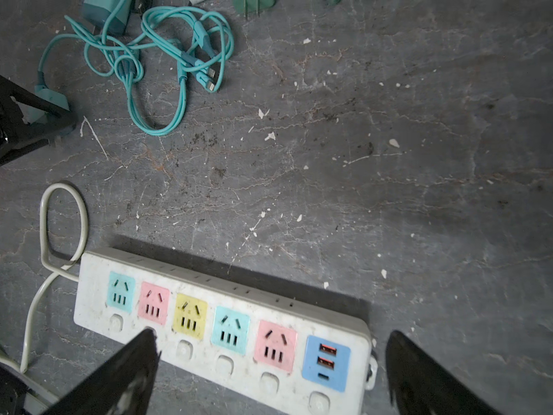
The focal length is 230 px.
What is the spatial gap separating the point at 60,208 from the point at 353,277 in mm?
372

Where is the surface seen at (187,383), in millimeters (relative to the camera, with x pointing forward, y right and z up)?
(249, -96, -178)

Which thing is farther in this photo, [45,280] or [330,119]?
[45,280]

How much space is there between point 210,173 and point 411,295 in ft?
0.71

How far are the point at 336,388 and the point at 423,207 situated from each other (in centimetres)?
15.3

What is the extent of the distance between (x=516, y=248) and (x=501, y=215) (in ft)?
0.08

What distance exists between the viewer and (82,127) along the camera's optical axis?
296 millimetres

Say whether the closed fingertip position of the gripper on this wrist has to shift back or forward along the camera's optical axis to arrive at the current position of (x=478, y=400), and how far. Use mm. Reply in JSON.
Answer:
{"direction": "back", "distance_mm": 34}

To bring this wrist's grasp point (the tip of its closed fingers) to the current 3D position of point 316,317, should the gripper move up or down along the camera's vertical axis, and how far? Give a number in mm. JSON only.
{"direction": "down", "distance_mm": 34}

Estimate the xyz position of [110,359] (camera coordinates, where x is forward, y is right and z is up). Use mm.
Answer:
(75, -54, -46)

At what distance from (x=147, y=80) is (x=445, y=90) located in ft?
1.00

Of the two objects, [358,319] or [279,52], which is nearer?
[358,319]

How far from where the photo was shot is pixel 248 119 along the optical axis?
23.6cm

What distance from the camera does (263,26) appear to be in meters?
0.23

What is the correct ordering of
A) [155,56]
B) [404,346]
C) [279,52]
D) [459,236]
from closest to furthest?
[404,346], [459,236], [279,52], [155,56]

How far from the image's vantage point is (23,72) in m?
0.33

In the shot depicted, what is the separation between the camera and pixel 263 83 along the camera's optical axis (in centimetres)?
23.3

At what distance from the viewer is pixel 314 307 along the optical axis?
207 millimetres

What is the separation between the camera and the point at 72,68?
0.30m

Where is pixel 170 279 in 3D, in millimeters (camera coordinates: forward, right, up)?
(222, -102, -65)

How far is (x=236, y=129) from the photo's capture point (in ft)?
0.79

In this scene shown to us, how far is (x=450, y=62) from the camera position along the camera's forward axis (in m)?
0.19

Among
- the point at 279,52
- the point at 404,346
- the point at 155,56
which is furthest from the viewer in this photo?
the point at 155,56

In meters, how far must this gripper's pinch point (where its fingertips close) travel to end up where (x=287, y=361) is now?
0.12

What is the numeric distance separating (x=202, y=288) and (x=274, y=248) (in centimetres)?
7.6

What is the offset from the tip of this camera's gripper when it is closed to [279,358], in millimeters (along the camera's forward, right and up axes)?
(99, 4, -68)
